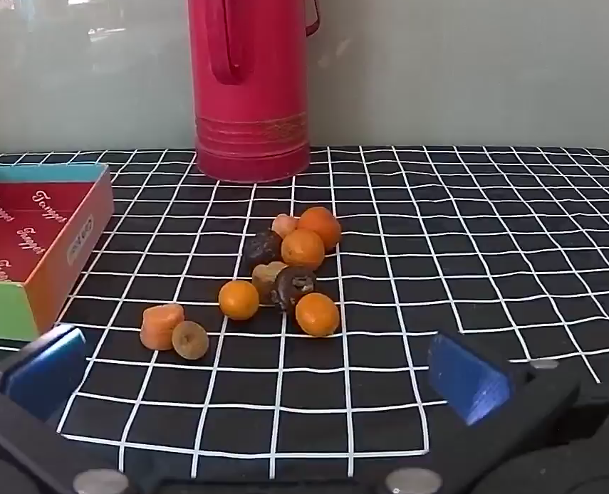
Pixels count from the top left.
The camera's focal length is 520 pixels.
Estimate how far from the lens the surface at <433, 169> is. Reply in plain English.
I'd say 67.0 cm.
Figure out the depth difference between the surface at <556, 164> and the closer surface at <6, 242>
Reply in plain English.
My estimate is 20.2 cm.
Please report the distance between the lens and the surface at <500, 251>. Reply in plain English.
Its depth is about 49.2 cm.
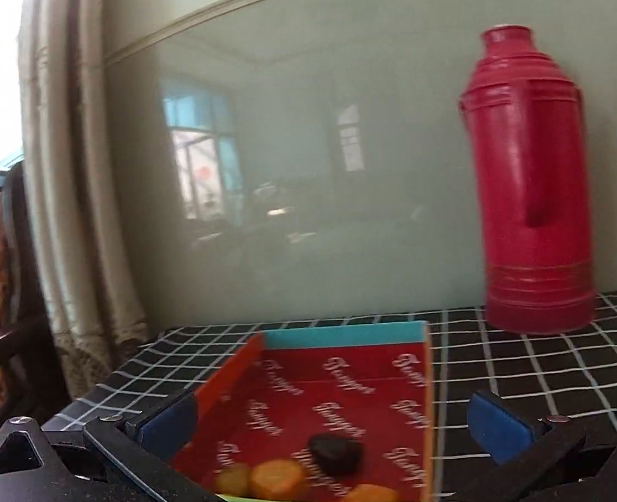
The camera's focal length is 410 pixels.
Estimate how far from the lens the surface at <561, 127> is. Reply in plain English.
I'd say 35.8 cm.
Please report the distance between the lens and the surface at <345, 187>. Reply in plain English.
Its depth is about 58.8 cm.
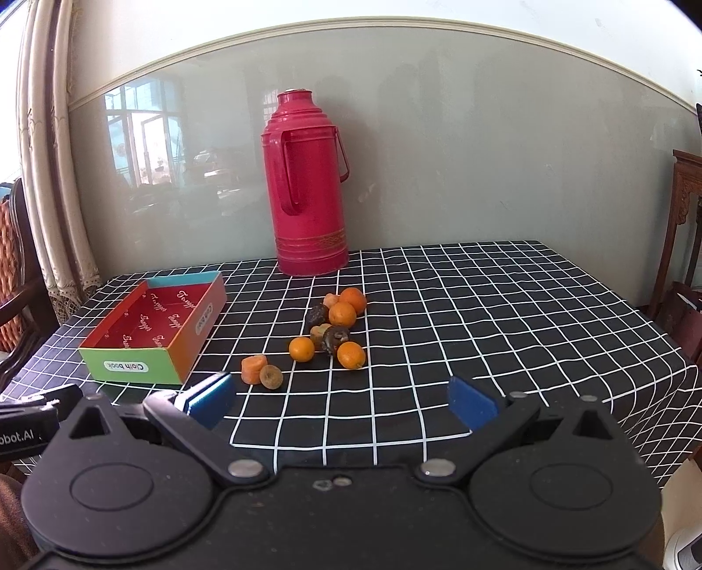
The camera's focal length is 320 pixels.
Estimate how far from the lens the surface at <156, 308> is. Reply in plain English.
I'd say 54.3 cm.
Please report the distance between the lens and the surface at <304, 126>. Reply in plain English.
Its depth is about 50.2 cm.
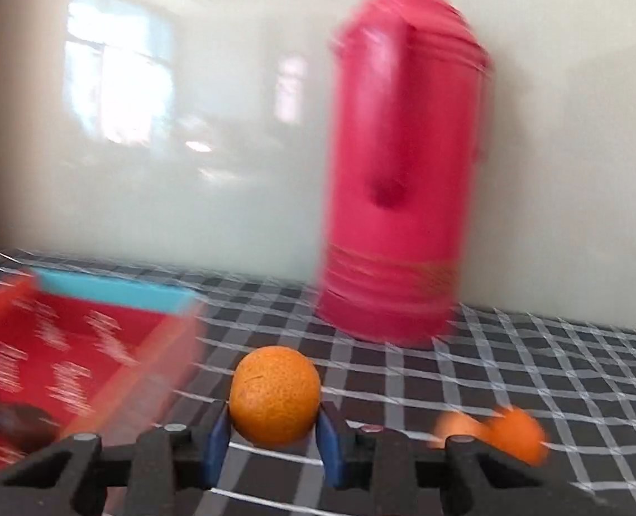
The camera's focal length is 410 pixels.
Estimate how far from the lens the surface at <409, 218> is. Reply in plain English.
I'd say 34.2 cm.
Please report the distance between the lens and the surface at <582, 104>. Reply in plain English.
Its depth is about 41.5 cm.
